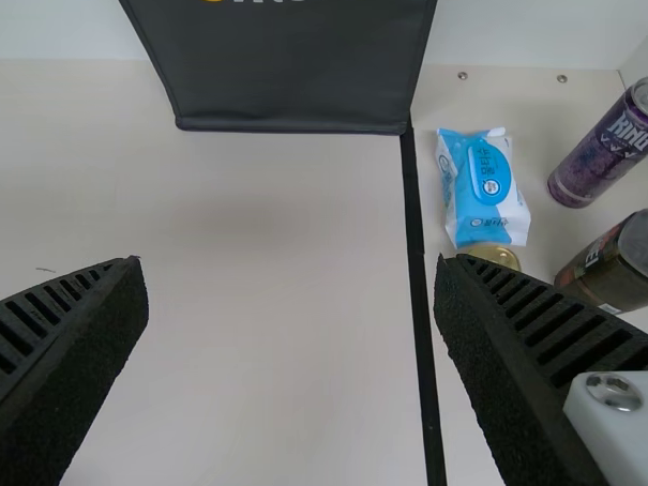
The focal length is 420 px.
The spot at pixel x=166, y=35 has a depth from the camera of 0.416 m.
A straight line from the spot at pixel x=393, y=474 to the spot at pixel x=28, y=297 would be 0.379 m long.
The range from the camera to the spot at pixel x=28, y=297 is 0.089 m.
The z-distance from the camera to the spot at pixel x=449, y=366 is 0.425 m.
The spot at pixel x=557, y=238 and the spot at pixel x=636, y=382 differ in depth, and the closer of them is the spot at pixel x=636, y=382.
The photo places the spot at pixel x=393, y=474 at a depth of 0.384 m.
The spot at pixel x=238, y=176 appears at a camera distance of 0.514 m.
